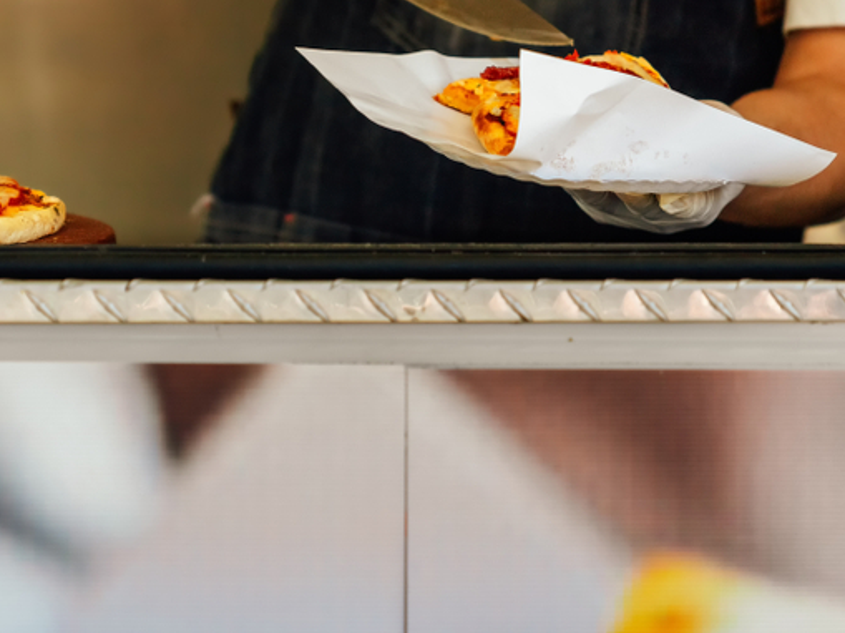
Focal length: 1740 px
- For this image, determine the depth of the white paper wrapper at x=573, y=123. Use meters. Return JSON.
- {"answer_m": 0.82}
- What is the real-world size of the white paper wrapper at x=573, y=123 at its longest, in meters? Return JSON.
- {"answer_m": 0.26}
